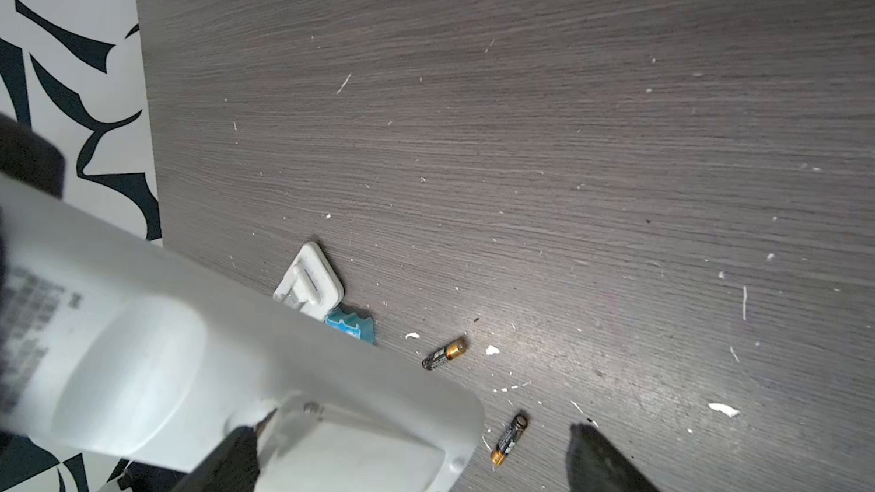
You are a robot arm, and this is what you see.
1. Is the battery cover at (354, 450) within a radius of 0.014 m around the gripper fingertips?
Options: Yes | No
No
2. What's the straight-line gap from fingertip to the remote control at (155, 352)?
Options: 0.12 m | 0.03 m | 0.02 m | 0.06 m
0.06 m
